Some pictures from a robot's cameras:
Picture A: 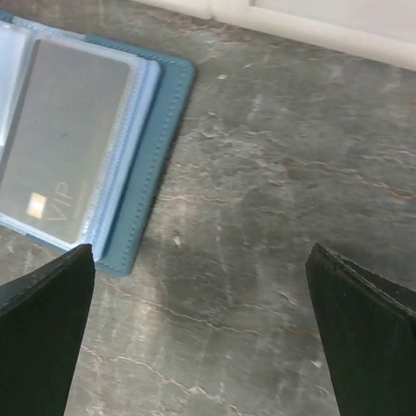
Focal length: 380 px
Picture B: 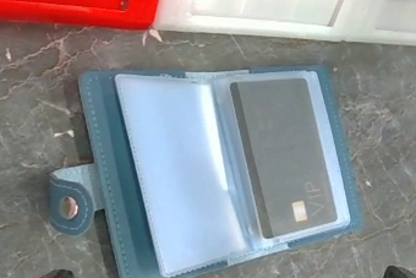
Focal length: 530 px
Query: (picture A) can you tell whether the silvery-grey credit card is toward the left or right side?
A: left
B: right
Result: A
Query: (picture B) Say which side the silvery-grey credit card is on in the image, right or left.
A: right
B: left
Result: A
